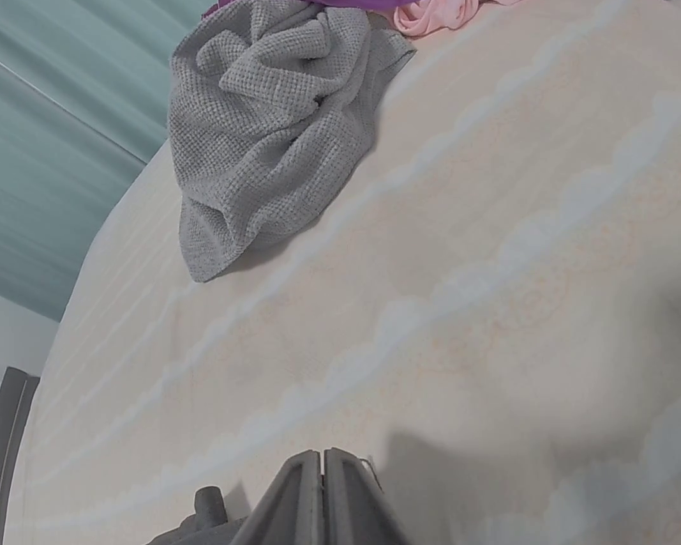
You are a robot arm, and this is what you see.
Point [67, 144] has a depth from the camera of 46 in.
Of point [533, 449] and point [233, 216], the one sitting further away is point [233, 216].
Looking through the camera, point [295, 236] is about 8 in away.
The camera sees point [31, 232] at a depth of 56 in.
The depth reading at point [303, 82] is 6 in.
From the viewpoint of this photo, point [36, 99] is 39 in away.
